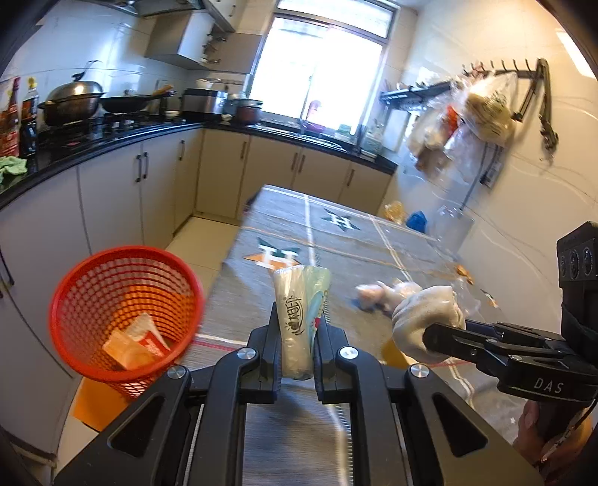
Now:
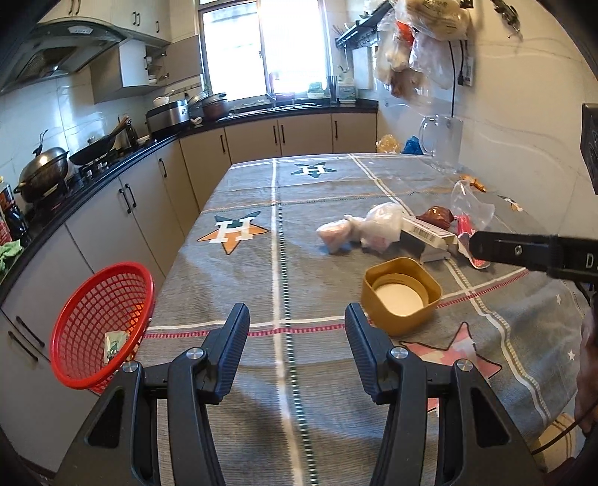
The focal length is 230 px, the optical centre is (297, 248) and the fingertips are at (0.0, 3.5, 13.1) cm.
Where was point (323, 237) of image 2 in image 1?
[361, 295]
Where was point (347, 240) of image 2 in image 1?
[375, 301]
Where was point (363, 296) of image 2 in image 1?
[383, 350]
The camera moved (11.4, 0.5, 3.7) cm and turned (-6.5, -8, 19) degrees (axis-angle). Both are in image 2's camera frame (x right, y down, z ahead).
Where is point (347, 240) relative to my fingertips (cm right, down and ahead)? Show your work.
Same point in image 1: (375, 301)
Lens distortion: too large to triangulate
Estimated depth ~ 26.6 cm
Right of the camera = (x - centre x) * depth / focal length = (347 - 297) * 26.6 / 230 = 5.8 cm
Down from the camera = (y - centre y) * depth / focal length = (240 - 248) * 26.6 / 230 = -0.9 cm
Offset = (right, down, depth) - fingertips = (5.8, -0.9, 26.6) - (0.0, 3.5, 13.1) = (5.8, -4.4, 13.5) cm
If I closed now, would that point be between the fingertips? no
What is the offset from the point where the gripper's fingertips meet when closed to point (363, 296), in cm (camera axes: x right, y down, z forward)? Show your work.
Same point in image 1: (383, 350)
Lens distortion: too large to triangulate
Estimated depth ~ 20.5 cm
Right of the camera ~ 6.1 cm
Down from the camera ~ 4.5 cm
Offset = (right, down, depth) - fingertips = (6.1, 4.5, 20.5) - (0.0, 3.5, 13.1) = (6.1, 1.0, 7.4) cm
If I closed now, would that point be between the fingertips? no
